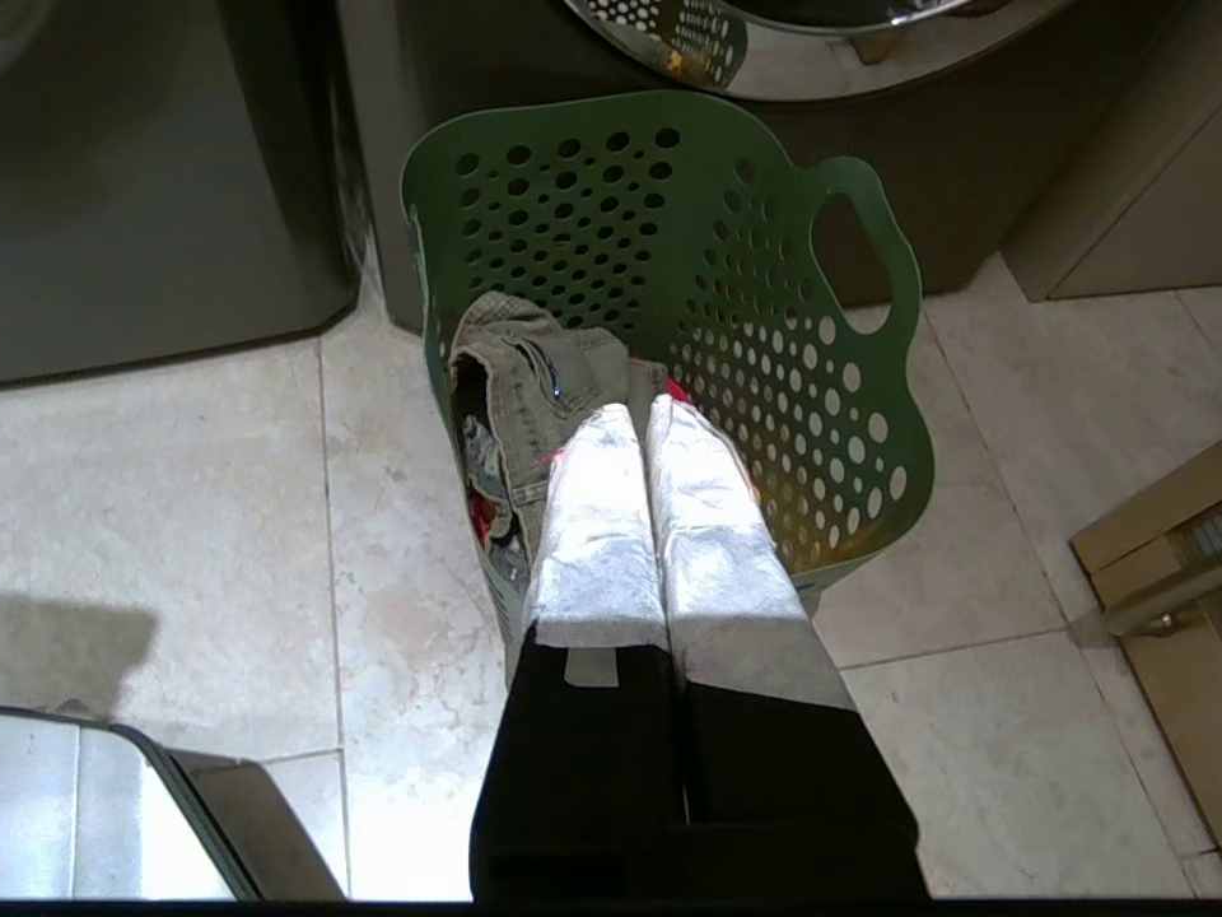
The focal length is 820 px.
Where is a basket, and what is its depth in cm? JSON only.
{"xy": [775, 320], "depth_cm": 63.5}
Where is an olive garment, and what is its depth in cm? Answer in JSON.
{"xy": [519, 369], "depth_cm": 57.9}
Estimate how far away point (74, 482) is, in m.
0.769
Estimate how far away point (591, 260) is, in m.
0.739
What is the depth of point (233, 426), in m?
0.813
